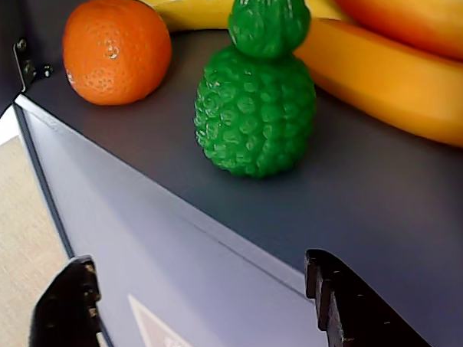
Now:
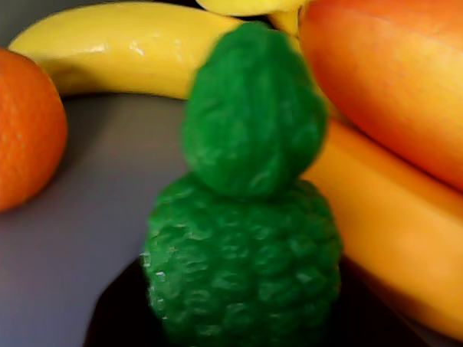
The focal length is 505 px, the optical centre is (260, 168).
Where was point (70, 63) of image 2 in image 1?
[161, 10]
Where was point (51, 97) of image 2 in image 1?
[160, 24]
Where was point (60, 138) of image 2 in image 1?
[167, 51]
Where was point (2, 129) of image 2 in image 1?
[136, 42]
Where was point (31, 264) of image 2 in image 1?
[160, 124]
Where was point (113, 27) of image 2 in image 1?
out of view
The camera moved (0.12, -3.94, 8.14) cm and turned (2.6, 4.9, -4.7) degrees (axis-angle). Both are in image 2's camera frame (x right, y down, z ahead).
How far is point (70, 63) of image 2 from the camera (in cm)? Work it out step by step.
Match in image 1: (161, 10)
Lens distortion: too large to triangulate
Estimated depth ≈ 18.2 cm
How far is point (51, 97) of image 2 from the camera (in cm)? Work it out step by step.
Match in image 1: (160, 24)
Lens distortion: too large to triangulate
Estimated depth ≈ 14.3 cm
